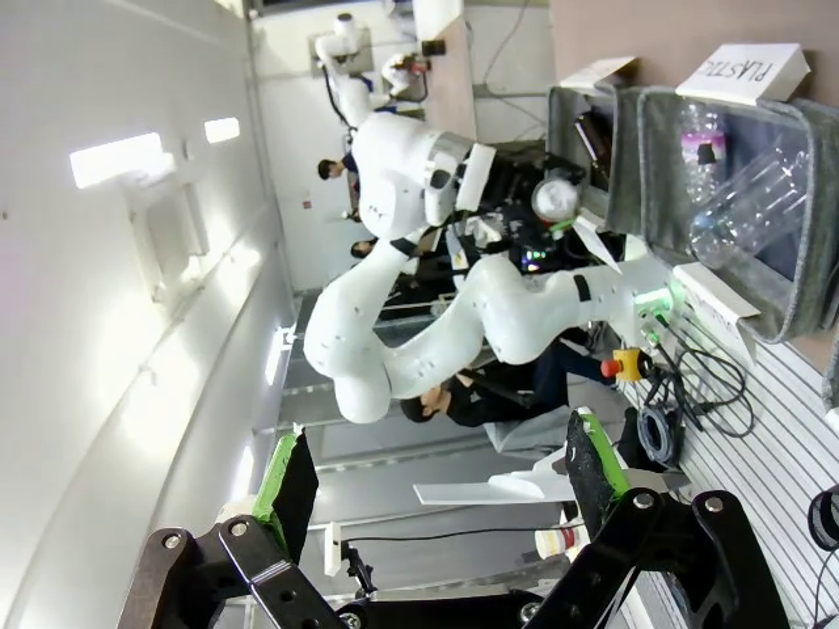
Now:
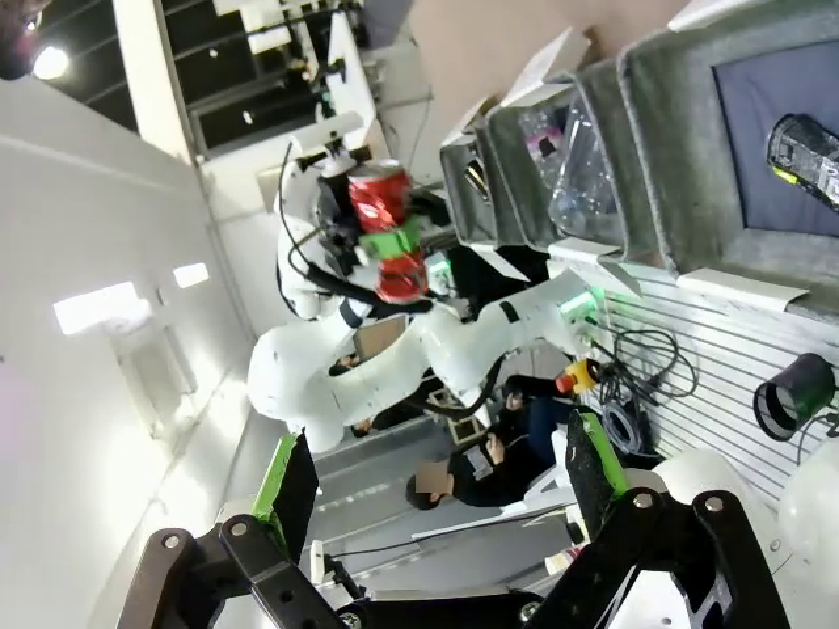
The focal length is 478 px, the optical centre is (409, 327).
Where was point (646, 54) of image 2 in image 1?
out of view
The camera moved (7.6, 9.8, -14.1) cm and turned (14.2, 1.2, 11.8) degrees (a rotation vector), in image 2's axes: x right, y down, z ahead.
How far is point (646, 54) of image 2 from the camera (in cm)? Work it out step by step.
In image 1: out of view, so can't triangulate
Depth by eye ≈ 32.9 cm
